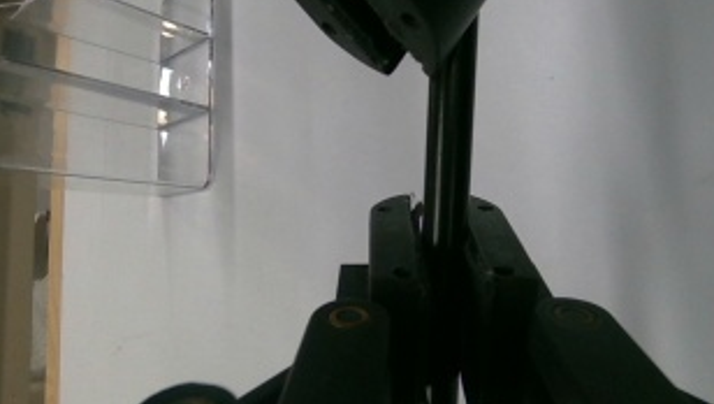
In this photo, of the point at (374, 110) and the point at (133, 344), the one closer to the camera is the point at (374, 110).
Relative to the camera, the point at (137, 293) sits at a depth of 32.4 centimetres.
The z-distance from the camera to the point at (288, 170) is 23.6 centimetres.
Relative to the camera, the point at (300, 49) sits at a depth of 23.6 centimetres.
